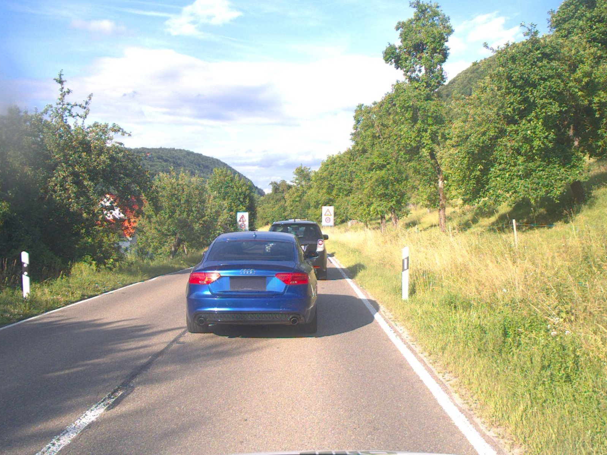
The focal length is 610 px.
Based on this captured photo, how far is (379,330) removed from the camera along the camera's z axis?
9004 millimetres

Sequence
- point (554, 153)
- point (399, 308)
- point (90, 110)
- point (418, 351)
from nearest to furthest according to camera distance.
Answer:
1. point (418, 351)
2. point (399, 308)
3. point (554, 153)
4. point (90, 110)

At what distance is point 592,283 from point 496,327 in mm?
2180

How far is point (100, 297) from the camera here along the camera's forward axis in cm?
1382

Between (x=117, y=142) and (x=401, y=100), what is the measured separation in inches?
454

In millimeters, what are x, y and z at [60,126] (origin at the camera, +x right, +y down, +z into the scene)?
(-9082, -3607, 23052)

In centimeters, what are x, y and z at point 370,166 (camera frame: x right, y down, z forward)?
(433, -374, 3924)

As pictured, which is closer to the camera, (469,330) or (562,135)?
(469,330)

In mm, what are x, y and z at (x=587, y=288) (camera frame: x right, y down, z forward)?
(4279, 874, 9131)

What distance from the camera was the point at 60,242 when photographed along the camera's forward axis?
24249mm

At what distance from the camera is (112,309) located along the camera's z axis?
37.6 ft

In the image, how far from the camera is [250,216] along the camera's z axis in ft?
244

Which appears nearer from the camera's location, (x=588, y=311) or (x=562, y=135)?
(x=588, y=311)

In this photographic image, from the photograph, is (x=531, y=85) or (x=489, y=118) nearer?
(x=531, y=85)

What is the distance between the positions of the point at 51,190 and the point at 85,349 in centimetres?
1552

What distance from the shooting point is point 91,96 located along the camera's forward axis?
25.0 metres

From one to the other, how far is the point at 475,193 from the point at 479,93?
439 centimetres

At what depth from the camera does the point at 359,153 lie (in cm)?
4494

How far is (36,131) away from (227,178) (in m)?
51.2

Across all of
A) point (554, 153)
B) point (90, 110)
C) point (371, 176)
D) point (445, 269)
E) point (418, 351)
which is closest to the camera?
point (418, 351)

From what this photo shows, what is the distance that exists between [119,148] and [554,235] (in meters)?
15.0

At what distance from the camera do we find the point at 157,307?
1143 centimetres

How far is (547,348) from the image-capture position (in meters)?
6.24
